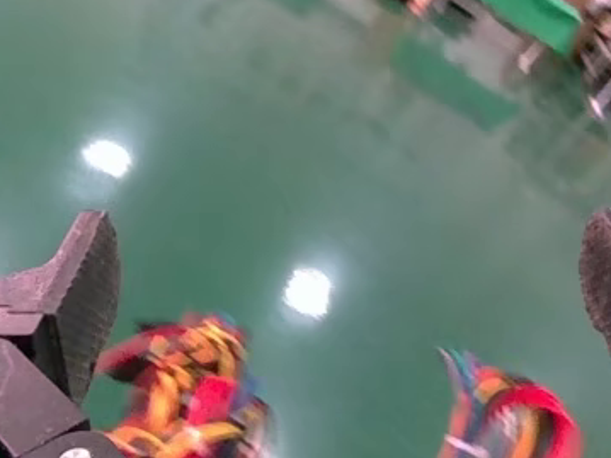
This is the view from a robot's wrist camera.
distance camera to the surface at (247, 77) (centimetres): 312.1
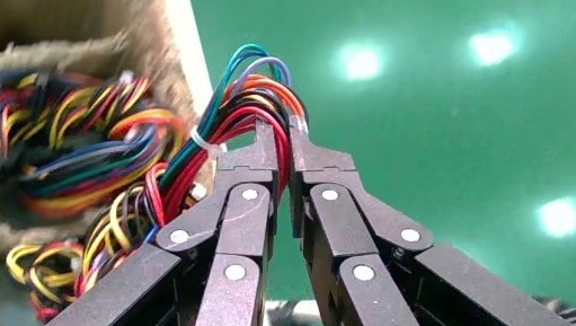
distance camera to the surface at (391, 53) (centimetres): 168.8
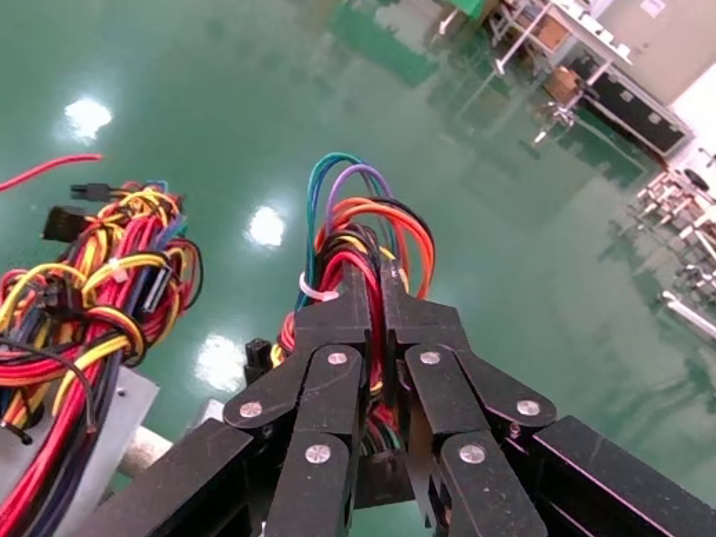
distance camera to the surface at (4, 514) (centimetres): 18.2
